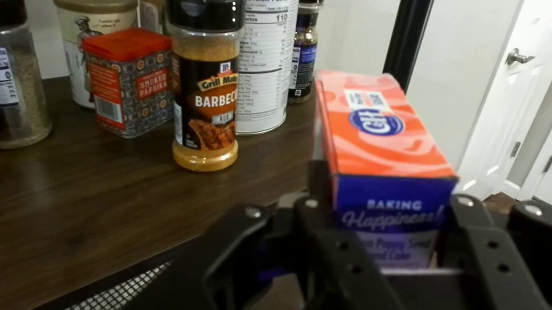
less depth (pixel (x=544, y=139) vs pixel (x=494, y=9)) ... pixel (x=494, y=9)
closer one (pixel (x=40, y=117), pixel (x=476, y=101)) ... pixel (x=40, y=117)
closer: pixel (x=214, y=282) or pixel (x=381, y=212) ... pixel (x=214, y=282)
pixel (x=483, y=211) depth value ... 4.7 inches
est. distance pixel (x=483, y=211) to pixel (x=544, y=139) ... 92.9 inches
distance pixel (x=476, y=101) to pixel (x=381, y=212) ... 62.5 inches
